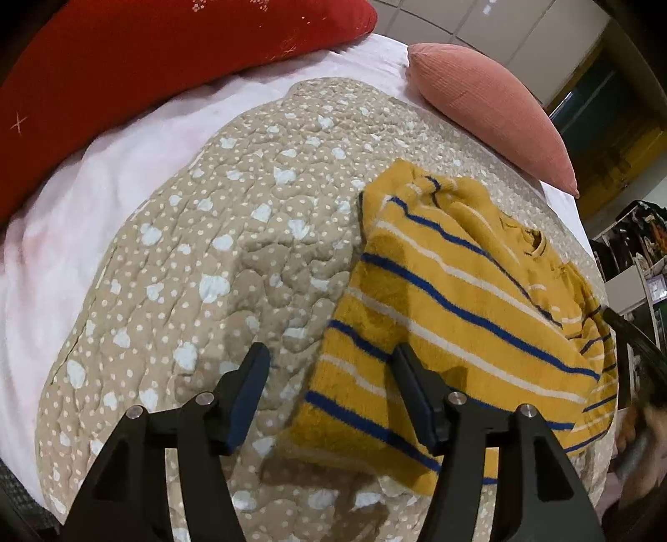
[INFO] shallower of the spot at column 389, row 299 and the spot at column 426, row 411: the spot at column 426, row 411
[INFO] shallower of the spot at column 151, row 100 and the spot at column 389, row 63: the spot at column 151, row 100
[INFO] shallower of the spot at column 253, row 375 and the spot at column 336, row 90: the spot at column 253, row 375
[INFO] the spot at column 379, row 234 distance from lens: 5.5 inches
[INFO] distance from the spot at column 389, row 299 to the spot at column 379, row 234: 1.5 inches
